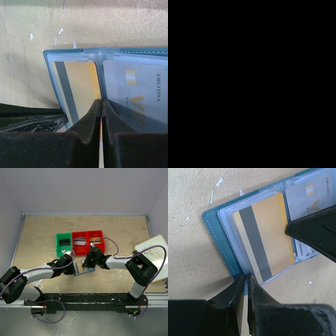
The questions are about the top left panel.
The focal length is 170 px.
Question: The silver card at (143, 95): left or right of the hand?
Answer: right

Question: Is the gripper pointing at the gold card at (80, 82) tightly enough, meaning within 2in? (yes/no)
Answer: yes

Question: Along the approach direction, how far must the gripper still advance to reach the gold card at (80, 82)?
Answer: 1.6cm

